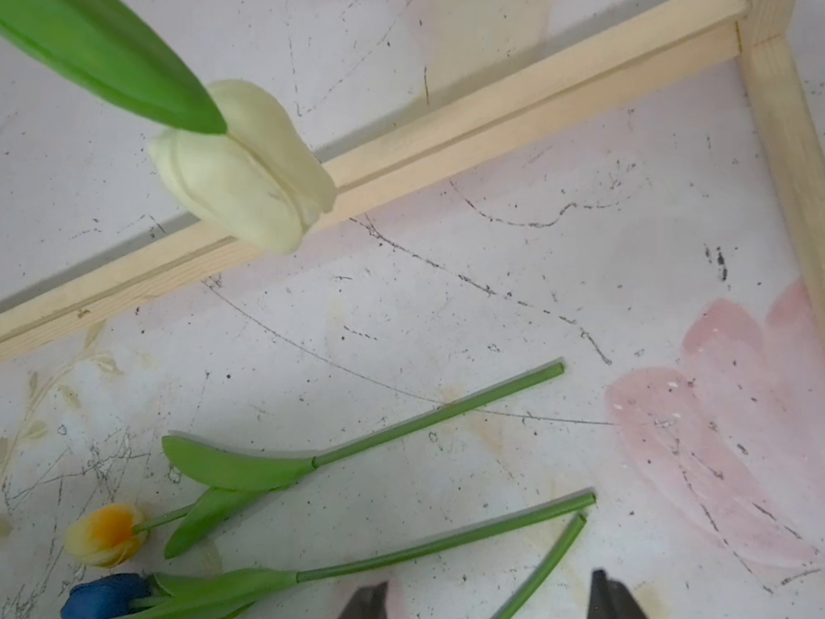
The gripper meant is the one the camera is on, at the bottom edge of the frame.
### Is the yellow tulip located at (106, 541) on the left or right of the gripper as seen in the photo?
Left

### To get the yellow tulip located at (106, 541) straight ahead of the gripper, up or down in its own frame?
Down

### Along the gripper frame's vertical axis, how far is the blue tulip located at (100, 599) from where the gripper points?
6.9 inches down

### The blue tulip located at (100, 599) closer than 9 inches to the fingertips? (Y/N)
N

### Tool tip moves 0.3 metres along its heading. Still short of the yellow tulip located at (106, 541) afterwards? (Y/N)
N

